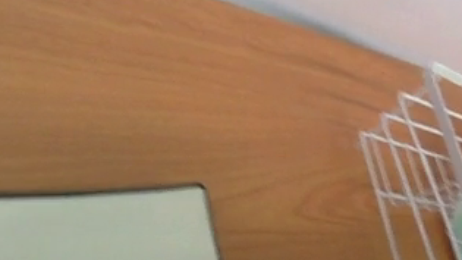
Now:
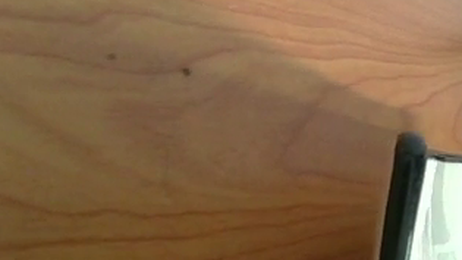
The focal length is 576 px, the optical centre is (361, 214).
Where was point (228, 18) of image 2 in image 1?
out of view
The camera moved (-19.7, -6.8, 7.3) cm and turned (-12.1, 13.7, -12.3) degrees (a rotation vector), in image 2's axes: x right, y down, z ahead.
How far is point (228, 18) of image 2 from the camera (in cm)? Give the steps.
Match in image 1: out of view, so can't triangulate
Depth by eye ≈ 15.0 cm
